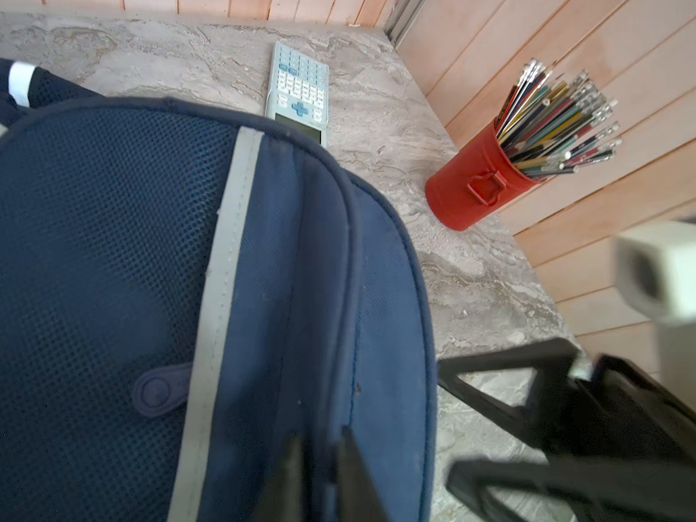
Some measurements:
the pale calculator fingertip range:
38.1 centimeters.
